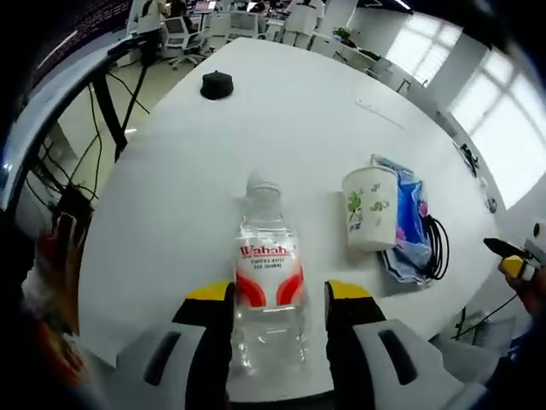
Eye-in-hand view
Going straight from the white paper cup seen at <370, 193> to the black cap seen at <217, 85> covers 30.1 centimetres.
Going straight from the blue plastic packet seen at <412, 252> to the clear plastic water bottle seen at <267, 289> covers 19.4 centimetres.
